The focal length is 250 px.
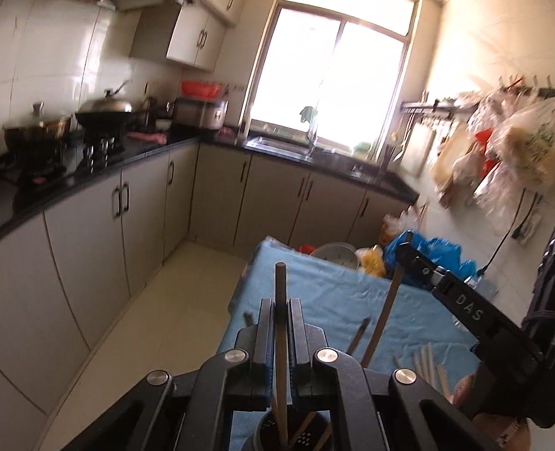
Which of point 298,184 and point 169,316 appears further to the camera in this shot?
point 298,184

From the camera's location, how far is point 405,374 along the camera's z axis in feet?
0.200

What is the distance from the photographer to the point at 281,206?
1.614 m

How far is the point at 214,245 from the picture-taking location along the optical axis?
1.820 metres

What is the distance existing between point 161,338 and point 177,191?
32.82 inches

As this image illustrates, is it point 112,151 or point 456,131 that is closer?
point 112,151

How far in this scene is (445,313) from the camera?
1.931ft

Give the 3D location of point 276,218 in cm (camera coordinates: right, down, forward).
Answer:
(-0.4, -4.7, 165.8)

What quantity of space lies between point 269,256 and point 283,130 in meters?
1.645

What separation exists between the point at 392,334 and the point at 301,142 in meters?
1.745

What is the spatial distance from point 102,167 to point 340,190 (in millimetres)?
1287

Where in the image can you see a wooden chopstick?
(281,360)

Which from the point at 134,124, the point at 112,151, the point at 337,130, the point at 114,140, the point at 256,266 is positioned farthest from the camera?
the point at 337,130

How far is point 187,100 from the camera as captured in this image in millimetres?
1377

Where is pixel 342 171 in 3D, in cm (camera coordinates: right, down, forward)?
(39.9, -33.5, 150.9)

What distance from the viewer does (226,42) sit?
1.649 meters

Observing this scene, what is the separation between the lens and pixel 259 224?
5.573ft

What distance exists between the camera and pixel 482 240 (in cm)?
76.5
